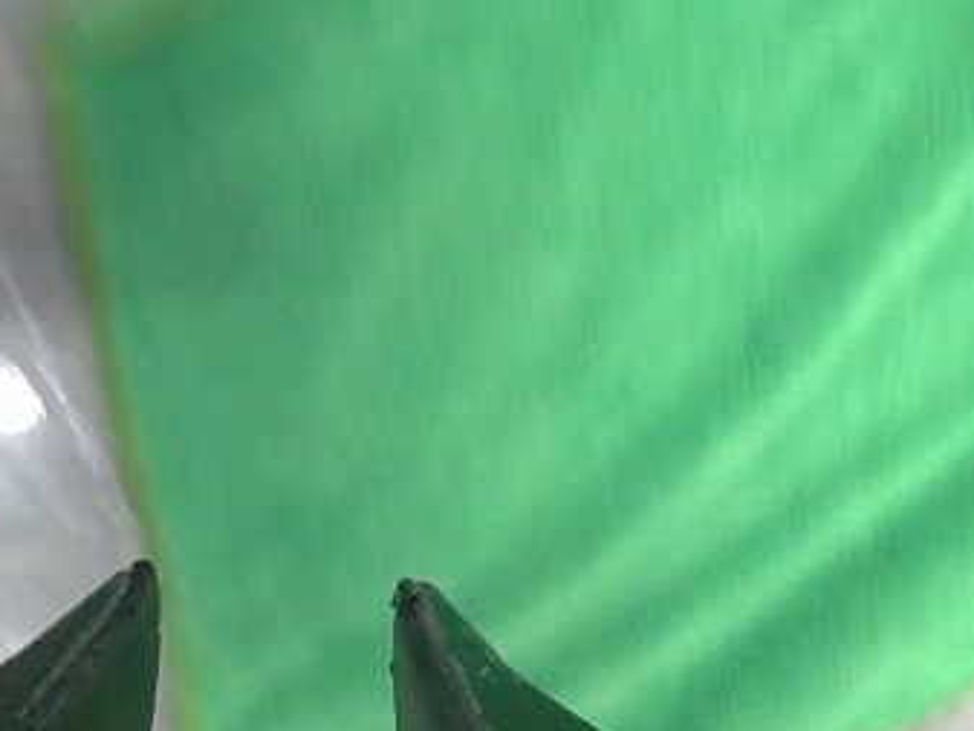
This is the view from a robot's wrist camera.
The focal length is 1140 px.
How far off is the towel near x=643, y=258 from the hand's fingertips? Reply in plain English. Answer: Straight-line range from the fingertips to the towel near x=643, y=258: 127 millimeters.
